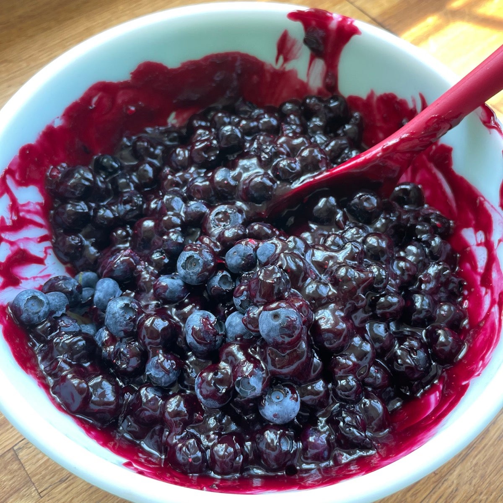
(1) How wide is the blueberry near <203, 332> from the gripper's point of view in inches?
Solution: 0.6in.
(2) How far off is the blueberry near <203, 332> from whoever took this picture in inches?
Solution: 10.2in.
